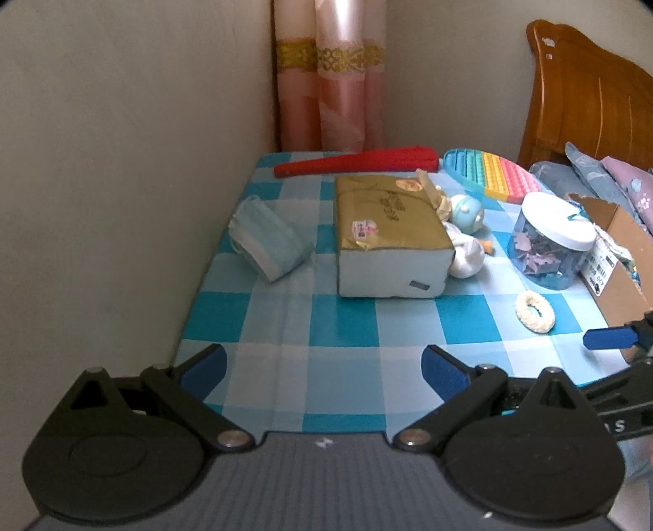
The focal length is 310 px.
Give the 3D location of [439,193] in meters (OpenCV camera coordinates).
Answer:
(0.128, -0.083, 0.328)

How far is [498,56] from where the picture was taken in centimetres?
88.1

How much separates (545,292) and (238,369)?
31.7 centimetres

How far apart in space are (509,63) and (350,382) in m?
1.350

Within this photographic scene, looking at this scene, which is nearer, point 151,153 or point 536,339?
point 151,153

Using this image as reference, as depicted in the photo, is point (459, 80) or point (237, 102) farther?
point (459, 80)

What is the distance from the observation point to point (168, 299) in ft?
0.730

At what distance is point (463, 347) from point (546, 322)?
9.3 centimetres

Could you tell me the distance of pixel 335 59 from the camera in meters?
0.481

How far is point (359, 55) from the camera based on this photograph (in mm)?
470

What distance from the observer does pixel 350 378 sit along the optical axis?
0.700ft

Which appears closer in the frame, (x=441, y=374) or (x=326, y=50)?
(x=441, y=374)

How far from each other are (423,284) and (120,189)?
0.244 metres

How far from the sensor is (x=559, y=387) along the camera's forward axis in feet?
0.216

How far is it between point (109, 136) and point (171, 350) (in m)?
0.169

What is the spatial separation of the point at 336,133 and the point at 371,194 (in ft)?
1.175

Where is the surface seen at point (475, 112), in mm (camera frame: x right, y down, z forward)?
(614, -639, 1057)

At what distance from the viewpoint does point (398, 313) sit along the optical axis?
0.857 feet

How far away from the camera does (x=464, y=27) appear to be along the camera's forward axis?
830mm

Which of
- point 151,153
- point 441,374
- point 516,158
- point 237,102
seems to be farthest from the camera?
point 516,158

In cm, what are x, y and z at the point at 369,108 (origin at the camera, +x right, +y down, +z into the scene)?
(9.8, -35.9, 63.6)

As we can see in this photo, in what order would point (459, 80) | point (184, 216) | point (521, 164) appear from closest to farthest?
point (184, 216), point (459, 80), point (521, 164)

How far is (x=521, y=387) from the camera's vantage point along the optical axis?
0.075 m
